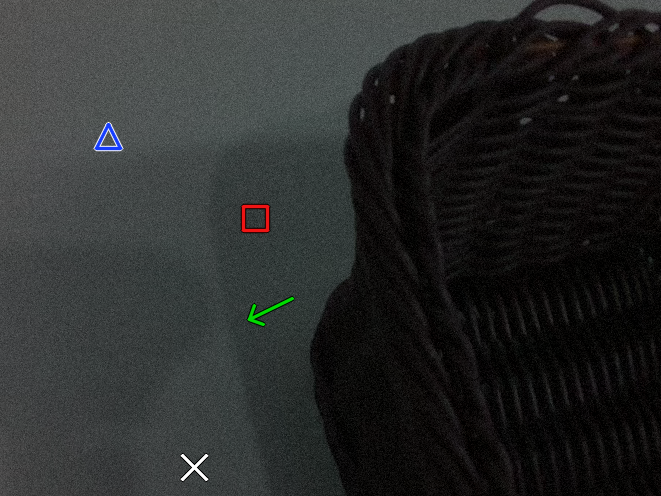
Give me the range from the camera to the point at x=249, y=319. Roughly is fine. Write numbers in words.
thirty-one centimetres

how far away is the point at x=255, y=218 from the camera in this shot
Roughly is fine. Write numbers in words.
thirty-two centimetres

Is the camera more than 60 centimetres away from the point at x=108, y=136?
nope

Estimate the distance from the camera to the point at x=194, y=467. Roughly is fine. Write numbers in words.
twenty-eight centimetres

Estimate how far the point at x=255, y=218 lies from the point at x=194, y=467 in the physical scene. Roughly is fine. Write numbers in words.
nine centimetres

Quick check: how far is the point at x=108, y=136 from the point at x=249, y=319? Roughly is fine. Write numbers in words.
eight centimetres

